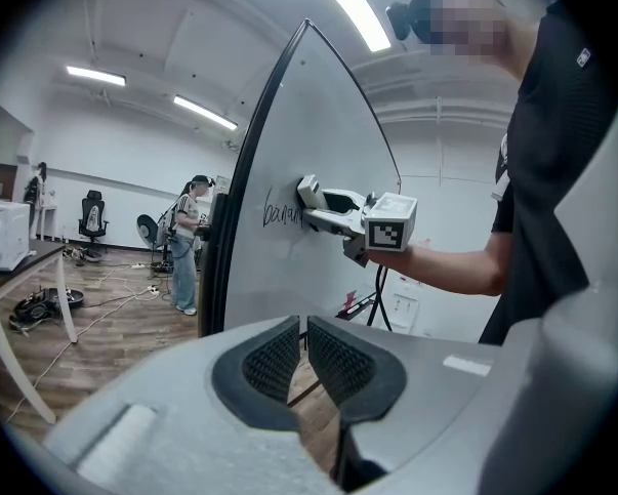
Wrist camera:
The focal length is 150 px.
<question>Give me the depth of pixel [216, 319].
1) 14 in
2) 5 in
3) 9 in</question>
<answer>3</answer>
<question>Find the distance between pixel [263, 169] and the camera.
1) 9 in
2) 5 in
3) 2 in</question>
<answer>1</answer>
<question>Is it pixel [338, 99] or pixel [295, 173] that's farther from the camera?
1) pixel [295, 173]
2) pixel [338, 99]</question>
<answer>2</answer>
